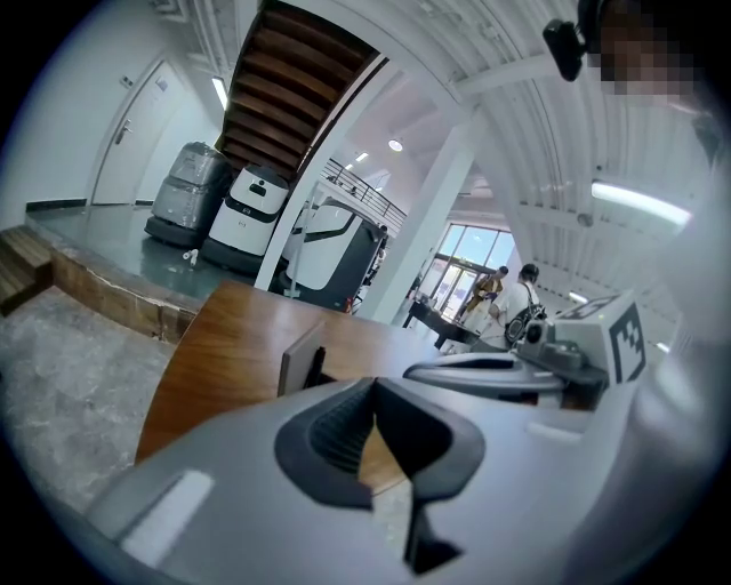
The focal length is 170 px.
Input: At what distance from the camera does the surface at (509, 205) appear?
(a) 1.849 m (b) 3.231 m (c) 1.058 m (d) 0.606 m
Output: (a) 1.849 m
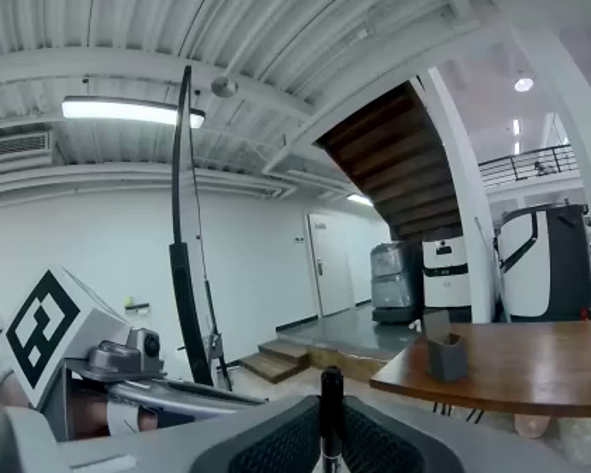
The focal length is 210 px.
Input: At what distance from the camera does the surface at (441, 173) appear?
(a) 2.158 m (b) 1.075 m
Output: (a) 2.158 m
